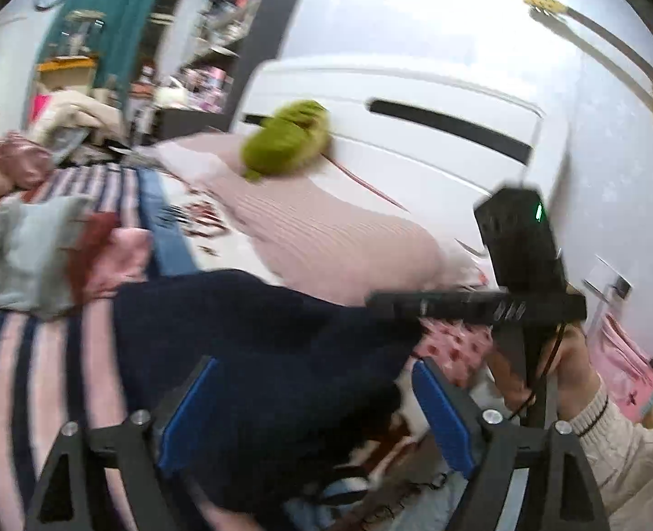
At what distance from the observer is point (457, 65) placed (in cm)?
61.5

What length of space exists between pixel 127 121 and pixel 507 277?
10.029ft

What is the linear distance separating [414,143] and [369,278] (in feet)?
1.779

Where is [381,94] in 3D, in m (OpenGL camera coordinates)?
(0.184, 0.571, -0.792)

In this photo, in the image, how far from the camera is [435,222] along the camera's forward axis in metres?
0.707

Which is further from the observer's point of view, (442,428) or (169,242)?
(169,242)

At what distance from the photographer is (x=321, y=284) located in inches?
15.93

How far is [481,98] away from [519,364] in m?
0.732

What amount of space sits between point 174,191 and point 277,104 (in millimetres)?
690

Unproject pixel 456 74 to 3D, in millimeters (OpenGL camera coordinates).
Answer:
(388, 574, -621)

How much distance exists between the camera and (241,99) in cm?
133.0

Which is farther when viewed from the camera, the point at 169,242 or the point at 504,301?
the point at 169,242

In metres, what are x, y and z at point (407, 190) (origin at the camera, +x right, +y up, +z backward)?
(0.233, 0.217, -0.758)

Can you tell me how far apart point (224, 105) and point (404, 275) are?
56.22 inches

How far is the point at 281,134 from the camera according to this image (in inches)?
27.98

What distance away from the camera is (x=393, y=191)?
2.586 ft

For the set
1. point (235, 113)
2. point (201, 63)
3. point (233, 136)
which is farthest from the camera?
point (201, 63)

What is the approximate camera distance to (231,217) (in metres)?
0.652

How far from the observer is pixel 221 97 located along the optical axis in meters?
1.441

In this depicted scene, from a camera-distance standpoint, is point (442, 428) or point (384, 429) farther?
point (384, 429)

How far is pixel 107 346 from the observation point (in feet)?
0.750

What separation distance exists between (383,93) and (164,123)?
1.080m

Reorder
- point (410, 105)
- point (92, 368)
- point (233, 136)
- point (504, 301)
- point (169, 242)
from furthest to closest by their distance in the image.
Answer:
point (233, 136) → point (410, 105) → point (169, 242) → point (92, 368) → point (504, 301)
